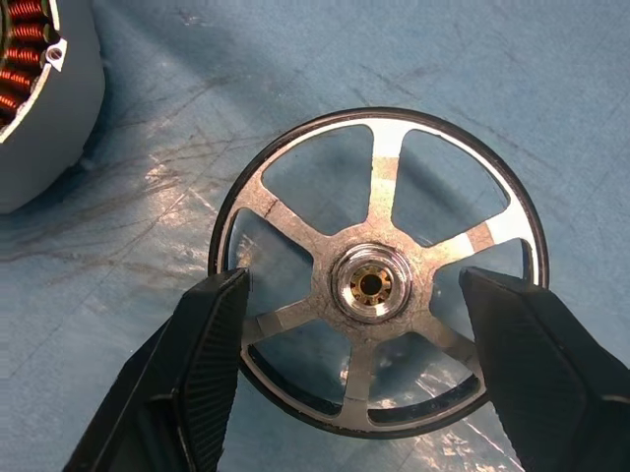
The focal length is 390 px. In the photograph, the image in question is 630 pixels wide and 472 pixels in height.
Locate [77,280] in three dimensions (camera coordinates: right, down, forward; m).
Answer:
(-0.071, 0.013, 0.117)

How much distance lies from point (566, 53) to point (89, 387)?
197 millimetres

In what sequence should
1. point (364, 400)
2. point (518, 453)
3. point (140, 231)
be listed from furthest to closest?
point (140, 231) > point (364, 400) > point (518, 453)

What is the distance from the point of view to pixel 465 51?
136 millimetres

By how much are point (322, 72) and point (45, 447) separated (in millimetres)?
147

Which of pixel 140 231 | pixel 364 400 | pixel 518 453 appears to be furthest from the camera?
pixel 140 231

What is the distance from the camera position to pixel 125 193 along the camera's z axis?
0.396 ft

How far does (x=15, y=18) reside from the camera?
9.6 centimetres

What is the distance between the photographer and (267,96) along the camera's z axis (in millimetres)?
129

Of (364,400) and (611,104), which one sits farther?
(611,104)

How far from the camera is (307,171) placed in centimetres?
12.7

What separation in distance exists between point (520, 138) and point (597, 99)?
0.034 meters

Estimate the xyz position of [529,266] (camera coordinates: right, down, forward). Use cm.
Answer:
(5.8, 0.8, 10.2)

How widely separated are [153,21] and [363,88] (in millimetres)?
74

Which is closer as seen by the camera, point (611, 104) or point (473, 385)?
point (473, 385)

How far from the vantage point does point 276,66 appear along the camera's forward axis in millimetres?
130

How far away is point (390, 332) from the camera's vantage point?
3.72 inches

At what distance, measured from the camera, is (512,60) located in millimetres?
136

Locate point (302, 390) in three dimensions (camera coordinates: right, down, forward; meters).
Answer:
(-0.002, 0.045, 0.113)

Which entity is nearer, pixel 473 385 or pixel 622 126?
pixel 473 385

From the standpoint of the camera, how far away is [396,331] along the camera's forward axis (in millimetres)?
94

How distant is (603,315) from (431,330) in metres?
0.077
